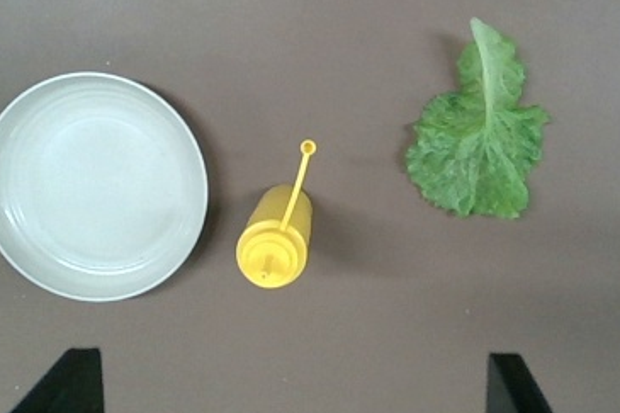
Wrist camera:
How far back from the lens is the lettuce leaf? Report lengths in centimetres. Round it. Just the number.
56

Relative to the hand, does the lettuce leaf fall on the left or right?
right

How far away from the fingertips is the yellow squeeze bottle? Report lengths in centimetres. Round it. Just the number.
27

